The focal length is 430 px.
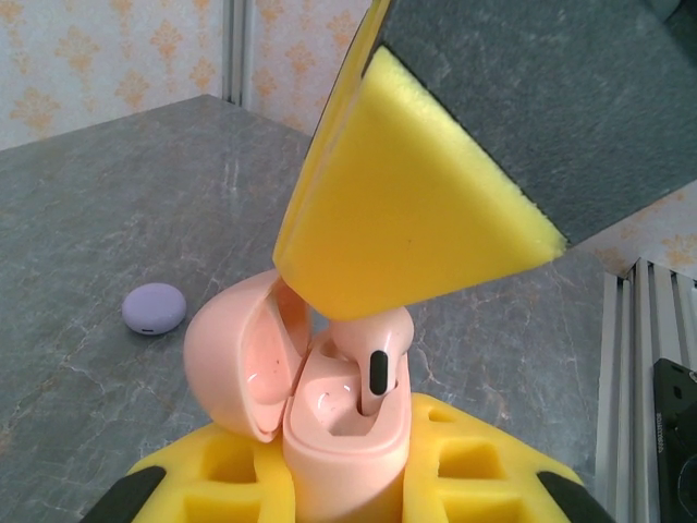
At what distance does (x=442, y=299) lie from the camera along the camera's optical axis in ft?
1.491

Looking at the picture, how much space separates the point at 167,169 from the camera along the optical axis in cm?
55.0

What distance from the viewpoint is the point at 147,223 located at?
45.8 cm

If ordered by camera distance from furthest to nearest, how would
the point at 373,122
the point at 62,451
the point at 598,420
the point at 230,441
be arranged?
the point at 598,420 > the point at 62,451 > the point at 230,441 > the point at 373,122

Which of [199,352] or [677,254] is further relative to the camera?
[677,254]

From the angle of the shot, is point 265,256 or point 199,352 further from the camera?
point 265,256

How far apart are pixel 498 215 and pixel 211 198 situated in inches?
19.70

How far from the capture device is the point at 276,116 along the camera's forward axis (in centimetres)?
80.0

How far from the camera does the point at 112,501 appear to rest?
57 mm

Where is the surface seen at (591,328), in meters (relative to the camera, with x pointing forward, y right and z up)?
(0.463, 0.271, -0.072)

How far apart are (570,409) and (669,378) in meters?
0.128

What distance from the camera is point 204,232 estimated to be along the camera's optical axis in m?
0.464

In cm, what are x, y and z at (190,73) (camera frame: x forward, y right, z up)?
(71.7, -25.8, 31.8)

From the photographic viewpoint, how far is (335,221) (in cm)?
6.2

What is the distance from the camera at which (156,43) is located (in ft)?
2.092

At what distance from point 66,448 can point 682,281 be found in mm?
707

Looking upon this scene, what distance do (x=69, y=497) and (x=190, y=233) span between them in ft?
0.879

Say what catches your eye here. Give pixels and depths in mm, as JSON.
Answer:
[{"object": "closed purple case", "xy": [154, 309], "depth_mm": 346}, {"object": "pink case", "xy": [338, 462], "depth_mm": 63}]
